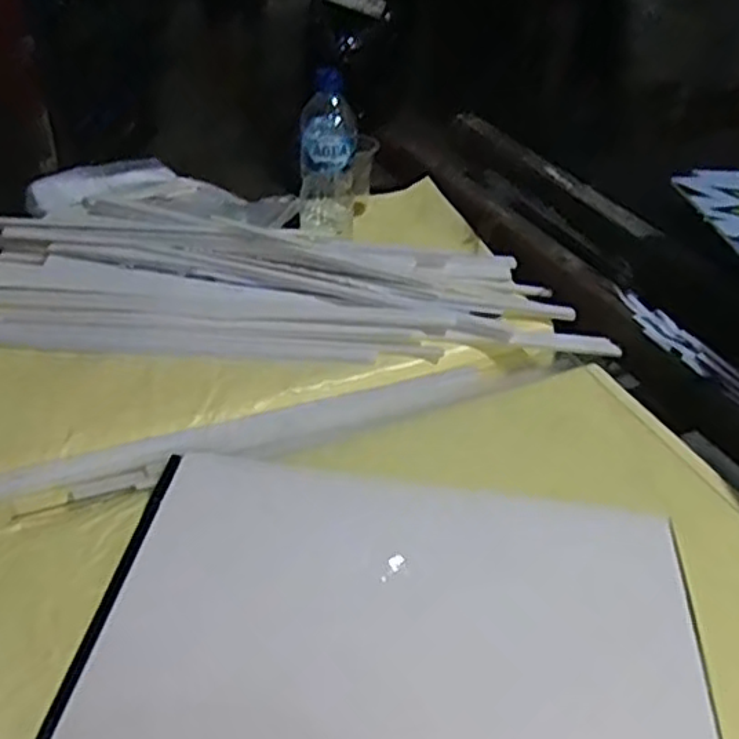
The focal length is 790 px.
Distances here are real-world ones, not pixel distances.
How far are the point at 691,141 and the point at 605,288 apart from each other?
1470mm

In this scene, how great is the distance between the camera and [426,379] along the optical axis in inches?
31.92

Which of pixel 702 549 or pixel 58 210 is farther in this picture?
pixel 58 210

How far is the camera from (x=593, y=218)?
108.0 centimetres

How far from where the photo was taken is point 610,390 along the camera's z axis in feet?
2.52

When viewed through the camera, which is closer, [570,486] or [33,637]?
[33,637]

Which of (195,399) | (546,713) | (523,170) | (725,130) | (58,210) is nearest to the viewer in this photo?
(546,713)

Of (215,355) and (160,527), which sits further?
(215,355)

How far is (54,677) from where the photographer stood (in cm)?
53.1

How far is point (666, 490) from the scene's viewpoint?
2.226ft

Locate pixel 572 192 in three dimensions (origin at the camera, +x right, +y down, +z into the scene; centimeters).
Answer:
(28.6, -24.9, 110.8)

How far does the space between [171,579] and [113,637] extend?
0.06 meters

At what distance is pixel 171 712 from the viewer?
0.51 meters

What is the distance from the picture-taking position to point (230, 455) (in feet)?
2.32

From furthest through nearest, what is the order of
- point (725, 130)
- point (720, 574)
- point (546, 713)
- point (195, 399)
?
point (725, 130) → point (195, 399) → point (720, 574) → point (546, 713)

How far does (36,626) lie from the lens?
56.4cm

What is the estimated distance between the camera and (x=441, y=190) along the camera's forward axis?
108.1 cm

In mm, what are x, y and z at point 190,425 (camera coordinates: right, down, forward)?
(-167, 52, 736)

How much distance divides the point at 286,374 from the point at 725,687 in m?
0.47

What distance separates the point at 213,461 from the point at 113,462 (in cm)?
8.7

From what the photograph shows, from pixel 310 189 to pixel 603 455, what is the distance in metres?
0.47

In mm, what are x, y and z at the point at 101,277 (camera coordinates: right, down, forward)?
(-301, -103, 884)

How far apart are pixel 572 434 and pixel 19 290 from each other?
0.62 metres
